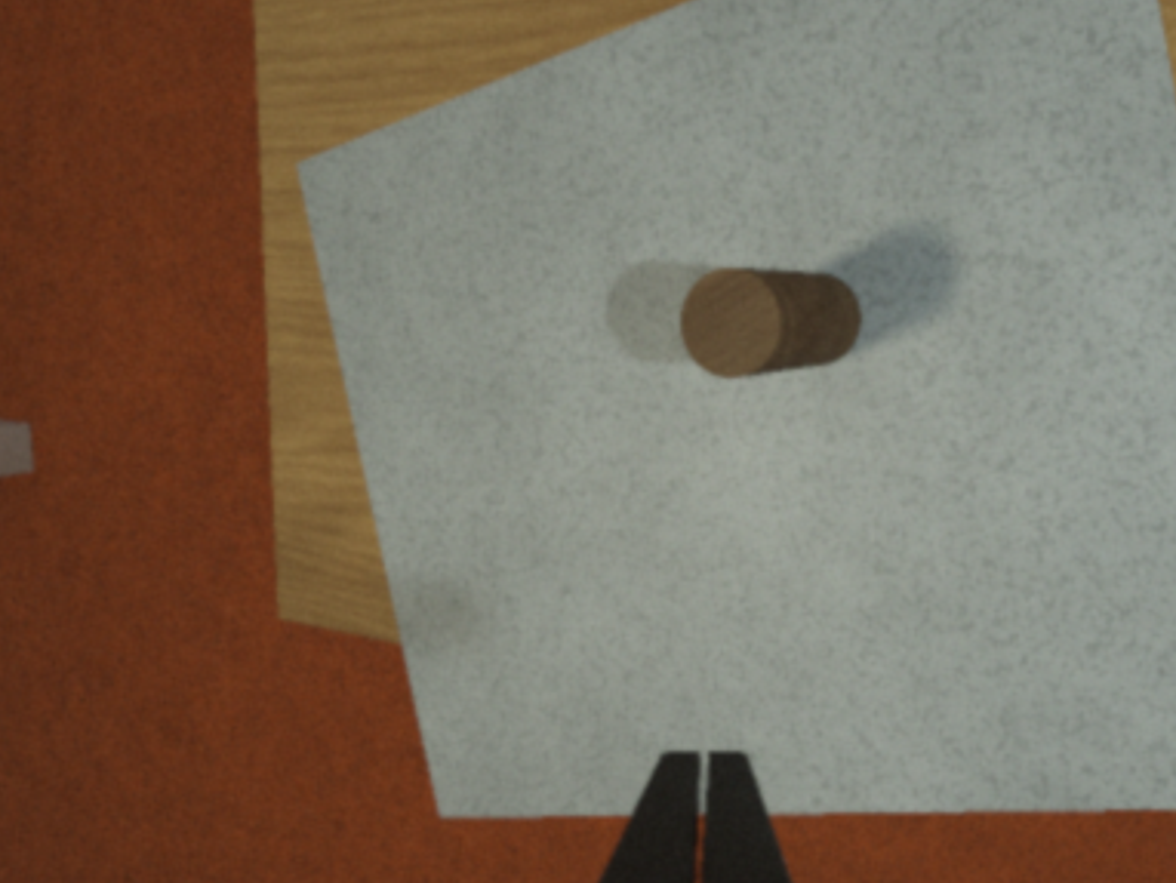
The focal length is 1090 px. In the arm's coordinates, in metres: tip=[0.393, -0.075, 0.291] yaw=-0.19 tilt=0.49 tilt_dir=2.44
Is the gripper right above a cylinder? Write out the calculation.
Cylinder: pixel (768, 321)
Going straight down, the gripper lands at: (1044, 480)
Error right in the picture ≈ -0.076 m
Error up in the picture ≈ 0.061 m
Picture right, in the arm's axes = (cos(yaw), sin(yaw)) = (cos(-0.19), sin(-0.19)) = (0.982, -0.189)
Picture up, in the arm's axes = (-sin(yaw), cos(yaw)) = (0.189, 0.982)
Move = error right × picture right + error up × picture up = -0.076 × (0.982, -0.189) + 0.061 × (0.189, 0.982) = (-0.063, 0.074) m
Goal = tip + move = (0.393, -0.075) + (-0.063, 0.074) = (0.330, -0.001) m
Length of the move = √((-0.063)² + 0.074²) = 0.097 m
Lined up (within 0.02 m)? 0.097 ≥ 0.02, so no
